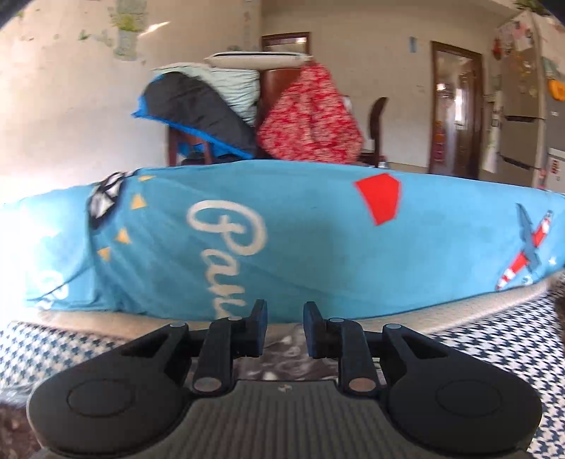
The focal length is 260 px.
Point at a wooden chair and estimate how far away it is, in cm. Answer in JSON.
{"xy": [376, 120], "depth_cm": 150.9}
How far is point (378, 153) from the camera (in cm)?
162.0
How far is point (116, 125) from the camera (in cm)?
96.8
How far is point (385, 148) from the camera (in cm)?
318.5
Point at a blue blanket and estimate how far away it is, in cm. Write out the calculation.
Pixel: (283, 230)
Endpoints: (280, 323), (283, 161)
Size in pixels = √((283 - 280)² + (323 - 161)²) = 162 px
True size ≈ 18.2 cm
Depth = focal length × true size / size in pixels = 260 × 18.2 / 162 = 29.2 cm
